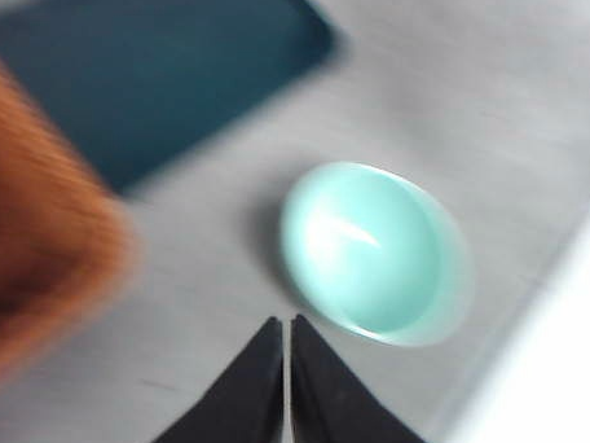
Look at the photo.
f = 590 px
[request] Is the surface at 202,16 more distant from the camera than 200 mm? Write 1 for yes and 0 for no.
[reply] 1
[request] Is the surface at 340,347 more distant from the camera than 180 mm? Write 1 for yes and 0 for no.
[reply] 1
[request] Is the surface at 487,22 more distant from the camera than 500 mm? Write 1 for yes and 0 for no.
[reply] 1
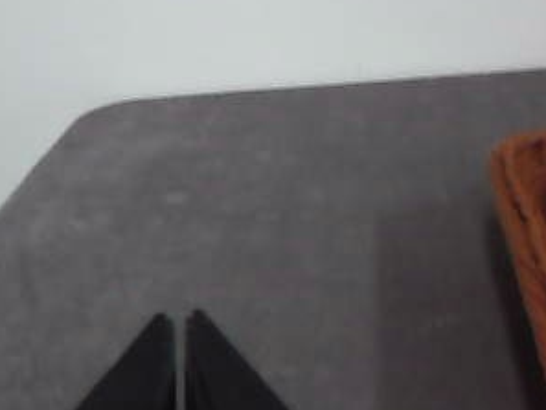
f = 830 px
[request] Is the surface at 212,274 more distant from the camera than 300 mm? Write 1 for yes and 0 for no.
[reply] 1
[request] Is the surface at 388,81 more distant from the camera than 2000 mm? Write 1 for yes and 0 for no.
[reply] 0
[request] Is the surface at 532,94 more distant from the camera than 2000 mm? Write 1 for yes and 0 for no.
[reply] 0
